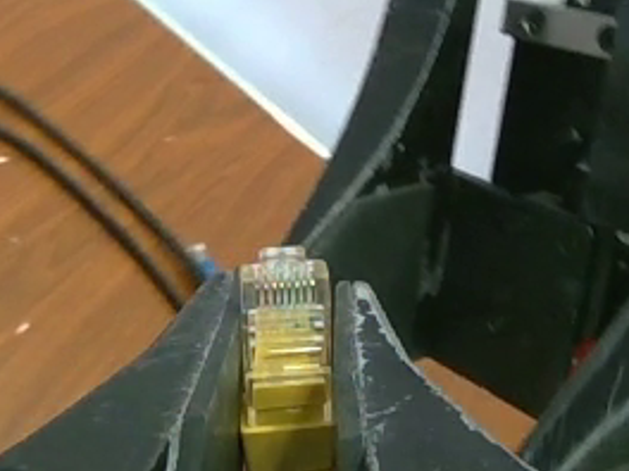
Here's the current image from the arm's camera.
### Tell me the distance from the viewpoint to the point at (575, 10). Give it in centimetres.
20.5 cm

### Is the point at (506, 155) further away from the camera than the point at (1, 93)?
no

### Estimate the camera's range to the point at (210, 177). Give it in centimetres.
63.0 cm

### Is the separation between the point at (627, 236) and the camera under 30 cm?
yes

